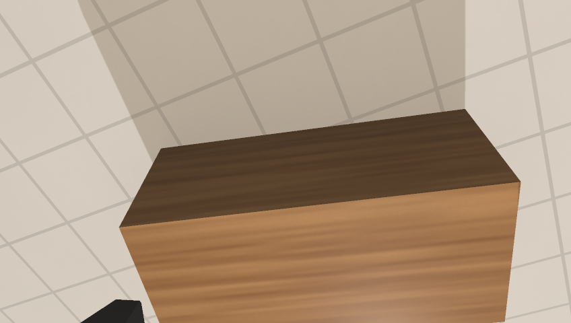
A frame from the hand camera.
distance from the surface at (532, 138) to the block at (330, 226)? 77 millimetres
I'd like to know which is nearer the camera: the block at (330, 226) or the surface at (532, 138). the block at (330, 226)
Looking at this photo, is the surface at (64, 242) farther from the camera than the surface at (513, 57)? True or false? true
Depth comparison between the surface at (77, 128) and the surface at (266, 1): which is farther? the surface at (77, 128)
